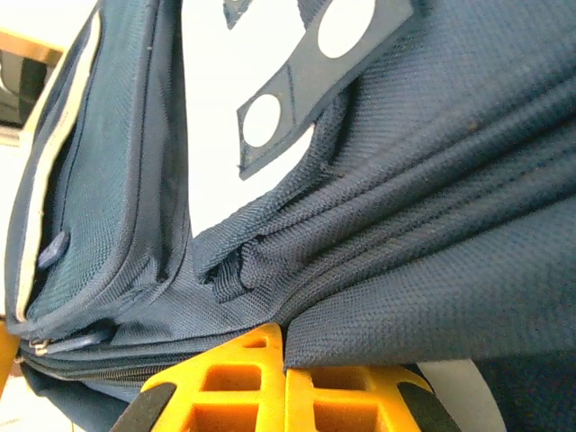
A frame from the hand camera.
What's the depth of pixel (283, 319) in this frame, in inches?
3.3 inches

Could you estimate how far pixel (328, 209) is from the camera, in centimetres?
7.2 centimetres

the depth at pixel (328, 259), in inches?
3.0 inches

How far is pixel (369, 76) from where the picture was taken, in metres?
0.067 metres

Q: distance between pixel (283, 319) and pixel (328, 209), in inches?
1.2 inches

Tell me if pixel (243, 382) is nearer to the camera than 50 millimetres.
No

